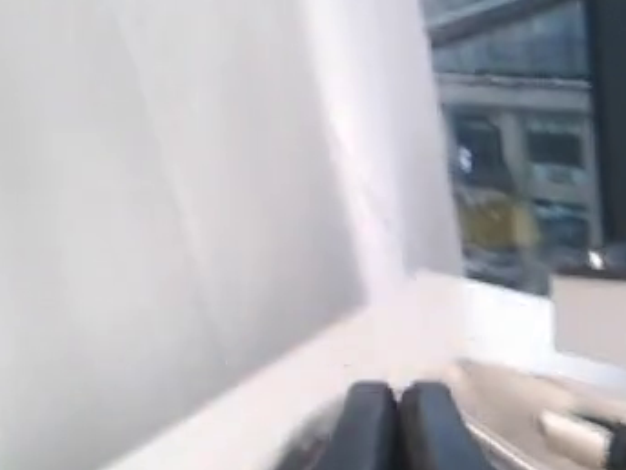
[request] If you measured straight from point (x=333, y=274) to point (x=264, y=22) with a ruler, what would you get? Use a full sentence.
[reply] A straight line from point (x=333, y=274) to point (x=264, y=22) would be 303 millimetres long.
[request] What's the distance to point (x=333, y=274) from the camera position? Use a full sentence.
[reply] From the lens, point (x=333, y=274) is about 1066 millimetres away.
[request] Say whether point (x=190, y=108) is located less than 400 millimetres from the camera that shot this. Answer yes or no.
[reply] No
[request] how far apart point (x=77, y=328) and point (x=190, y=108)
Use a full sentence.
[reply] Point (x=77, y=328) and point (x=190, y=108) are 241 millimetres apart.
